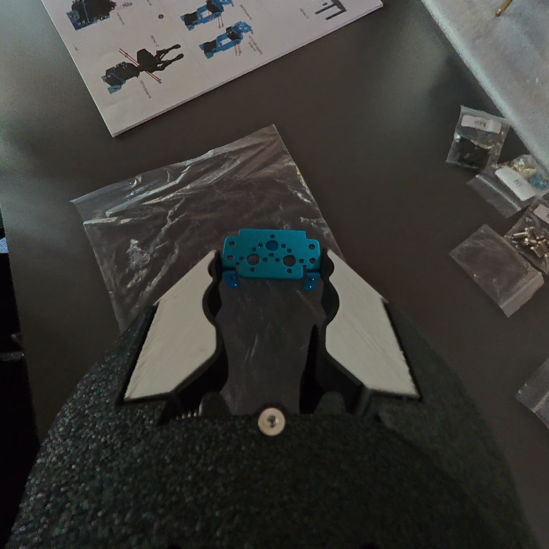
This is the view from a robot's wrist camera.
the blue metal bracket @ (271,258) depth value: 139 millimetres
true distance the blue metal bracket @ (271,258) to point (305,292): 48 millimetres
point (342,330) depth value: 79 millimetres
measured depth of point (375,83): 208 millimetres
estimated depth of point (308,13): 224 millimetres
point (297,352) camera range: 165 millimetres
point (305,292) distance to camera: 173 millimetres
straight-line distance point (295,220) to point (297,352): 101 millimetres
